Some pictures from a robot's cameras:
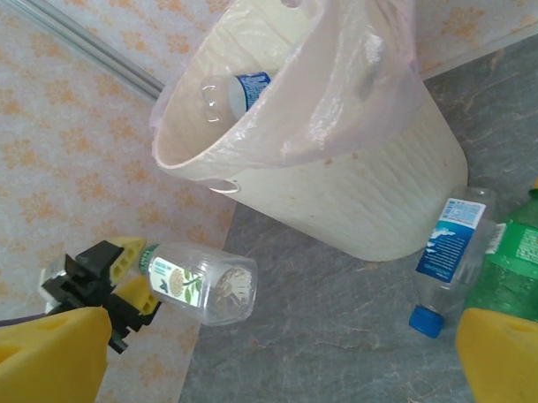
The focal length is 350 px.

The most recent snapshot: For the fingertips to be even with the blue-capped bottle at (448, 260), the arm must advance 21.2cm.
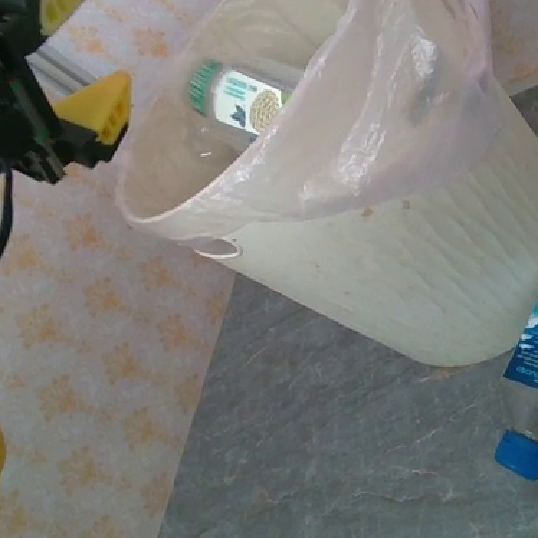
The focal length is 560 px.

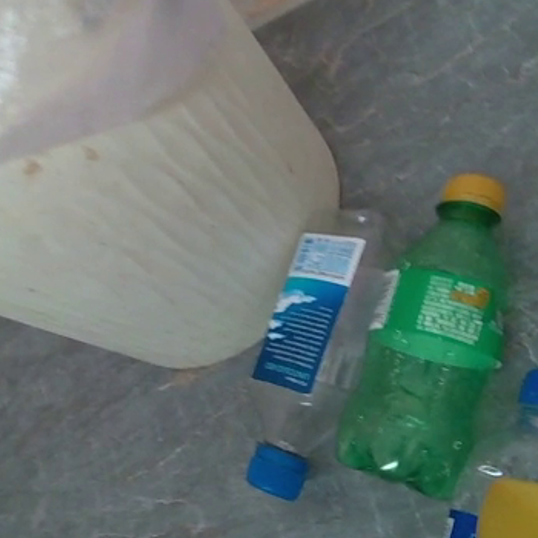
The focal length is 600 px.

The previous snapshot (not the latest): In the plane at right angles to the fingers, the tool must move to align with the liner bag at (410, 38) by 6.0cm to the right and 3.9cm up.
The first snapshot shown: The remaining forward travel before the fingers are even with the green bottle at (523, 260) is 17.1cm.
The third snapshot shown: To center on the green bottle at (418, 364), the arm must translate right.
